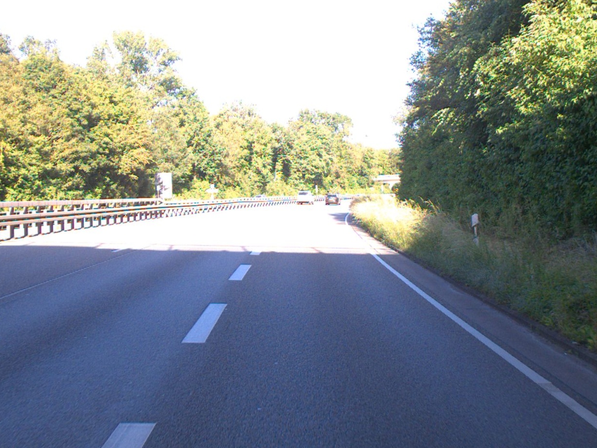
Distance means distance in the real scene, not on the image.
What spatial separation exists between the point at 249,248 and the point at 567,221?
862cm

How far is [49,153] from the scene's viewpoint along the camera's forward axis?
76314mm

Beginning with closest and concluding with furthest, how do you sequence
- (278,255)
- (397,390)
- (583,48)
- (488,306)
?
(397,390), (488,306), (583,48), (278,255)

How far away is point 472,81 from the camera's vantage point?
25.9 m

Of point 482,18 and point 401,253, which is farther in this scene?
point 482,18

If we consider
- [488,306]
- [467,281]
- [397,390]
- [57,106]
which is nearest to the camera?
[397,390]

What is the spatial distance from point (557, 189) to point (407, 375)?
45.6 ft

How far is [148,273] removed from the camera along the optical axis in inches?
603

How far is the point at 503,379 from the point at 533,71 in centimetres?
1586

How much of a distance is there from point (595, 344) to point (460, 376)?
1.78 m

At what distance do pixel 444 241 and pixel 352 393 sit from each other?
955 centimetres

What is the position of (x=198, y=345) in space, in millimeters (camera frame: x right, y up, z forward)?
(-1021, -1186, 8085)

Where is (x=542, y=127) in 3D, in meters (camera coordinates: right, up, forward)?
(6.29, 2.38, 20.09)

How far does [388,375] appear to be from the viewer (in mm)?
6821

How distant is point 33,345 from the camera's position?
26.1 ft

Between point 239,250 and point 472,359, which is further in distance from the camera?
point 239,250

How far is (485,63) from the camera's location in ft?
79.4

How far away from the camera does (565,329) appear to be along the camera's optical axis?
28.1ft

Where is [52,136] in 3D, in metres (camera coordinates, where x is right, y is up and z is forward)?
(-24.56, 8.36, 77.87)

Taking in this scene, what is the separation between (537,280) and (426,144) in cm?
4077

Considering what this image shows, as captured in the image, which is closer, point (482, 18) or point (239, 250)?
point (239, 250)

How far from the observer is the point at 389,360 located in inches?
292

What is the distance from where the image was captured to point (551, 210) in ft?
65.3
